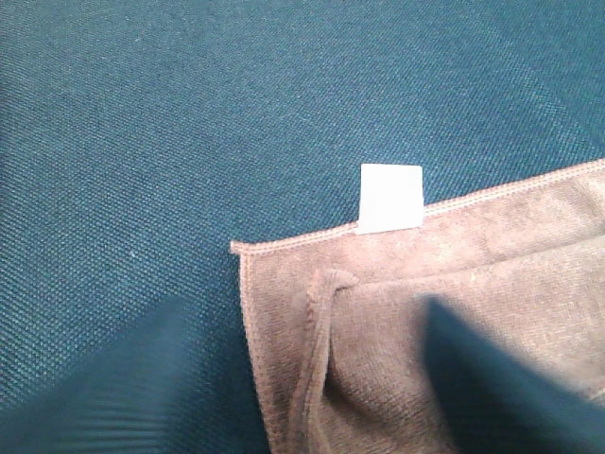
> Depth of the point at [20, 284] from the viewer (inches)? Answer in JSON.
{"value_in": 7.4}
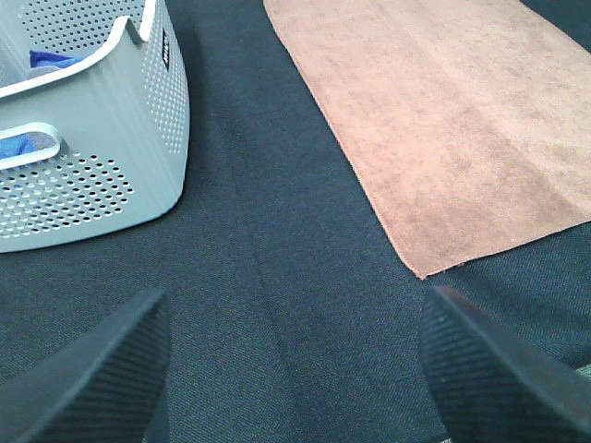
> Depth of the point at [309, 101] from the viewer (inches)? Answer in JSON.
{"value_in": 21.6}
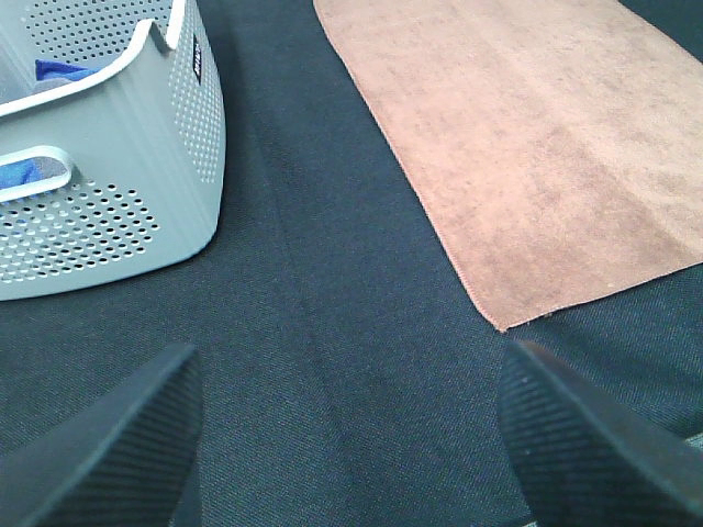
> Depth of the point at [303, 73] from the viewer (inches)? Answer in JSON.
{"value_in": 24.4}
